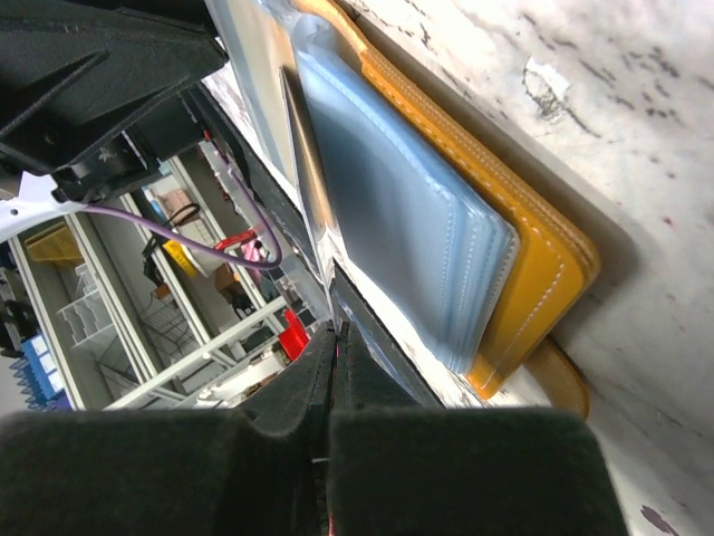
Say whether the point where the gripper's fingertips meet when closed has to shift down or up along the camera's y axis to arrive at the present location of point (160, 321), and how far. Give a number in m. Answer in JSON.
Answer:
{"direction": "down", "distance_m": 0.249}

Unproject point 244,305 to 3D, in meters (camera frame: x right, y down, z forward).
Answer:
(-0.637, 0.188, 2.408)

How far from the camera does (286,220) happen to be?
38.9 centimetres

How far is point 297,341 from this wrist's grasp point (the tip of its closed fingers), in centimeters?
95.7

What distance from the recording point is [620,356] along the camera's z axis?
0.08 metres

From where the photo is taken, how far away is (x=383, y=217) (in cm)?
10.6

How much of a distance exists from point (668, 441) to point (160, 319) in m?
2.56

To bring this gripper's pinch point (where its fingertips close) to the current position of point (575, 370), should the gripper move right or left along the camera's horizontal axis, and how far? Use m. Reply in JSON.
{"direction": "right", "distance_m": 0.052}

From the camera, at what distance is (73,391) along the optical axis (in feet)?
6.92

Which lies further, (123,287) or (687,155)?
(123,287)

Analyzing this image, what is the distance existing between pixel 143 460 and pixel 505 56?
0.212 ft

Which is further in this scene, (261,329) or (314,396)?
(261,329)

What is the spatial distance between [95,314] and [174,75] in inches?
101.96

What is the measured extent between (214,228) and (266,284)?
48.2cm

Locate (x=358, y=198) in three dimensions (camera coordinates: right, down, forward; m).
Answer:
(0.000, -0.019, 0.115)

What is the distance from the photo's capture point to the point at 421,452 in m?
0.03

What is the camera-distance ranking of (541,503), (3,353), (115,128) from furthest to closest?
1. (3,353)
2. (115,128)
3. (541,503)

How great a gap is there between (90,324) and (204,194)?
37.55 inches

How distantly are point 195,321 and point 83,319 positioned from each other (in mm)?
676

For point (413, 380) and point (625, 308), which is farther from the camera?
point (413, 380)

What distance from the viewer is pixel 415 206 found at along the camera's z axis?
0.09 meters

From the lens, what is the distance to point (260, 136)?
18.3 centimetres

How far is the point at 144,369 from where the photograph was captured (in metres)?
2.15

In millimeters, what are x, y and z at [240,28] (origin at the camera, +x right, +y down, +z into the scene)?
(-35, -71, 127)

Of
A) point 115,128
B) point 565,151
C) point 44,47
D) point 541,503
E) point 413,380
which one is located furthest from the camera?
point 413,380

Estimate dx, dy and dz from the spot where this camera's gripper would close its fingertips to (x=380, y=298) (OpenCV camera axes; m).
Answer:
(0.017, -0.005, 0.081)

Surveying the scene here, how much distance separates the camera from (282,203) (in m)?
0.36
